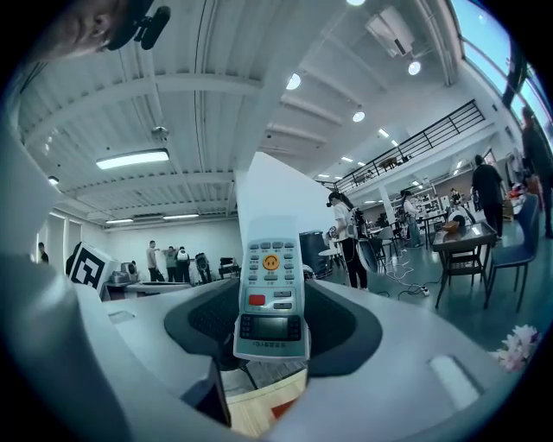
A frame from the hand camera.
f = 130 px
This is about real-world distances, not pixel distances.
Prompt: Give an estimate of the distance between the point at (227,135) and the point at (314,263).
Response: 9.3 ft

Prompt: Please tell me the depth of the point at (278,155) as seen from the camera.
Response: 24.3 ft

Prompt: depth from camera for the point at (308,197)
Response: 12.4 ft

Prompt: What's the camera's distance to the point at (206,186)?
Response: 10.0 ft

